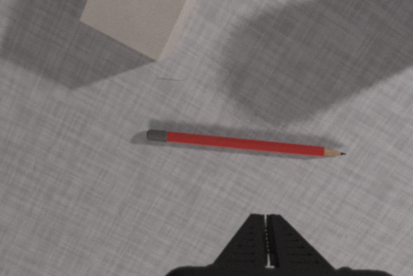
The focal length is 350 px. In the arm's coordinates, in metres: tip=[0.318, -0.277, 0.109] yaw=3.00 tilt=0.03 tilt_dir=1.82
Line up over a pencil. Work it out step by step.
Pencil: pixel (240, 143)
Where the gripper would land: (254, 134)
Gap right in the picture ≈ -0.011 m
Gap up in the picture ≈ -0.006 m
Picture right, in the arm's axes = (cos(yaw), sin(yaw)) = (cos(3.00), sin(3.00)) = (-0.990, 0.141)
Picture up, in the arm's axes = (-sin(yaw), cos(yaw)) = (-0.141, -0.990)
Move = gap right × picture right + gap up × picture up = -0.011 × (-0.990, 0.141) + (-0.006) × (-0.141, -0.990) = (0.012, 0.004) m
Goal = tip + move = (0.318, -0.277) + (0.012, 0.004) = (0.330, -0.273) m
Length of the move = √(0.012² + 0.004²) = 0.013 m
Lined up to begin with (within 0.02 m)? 0.013 < 0.02, so yes
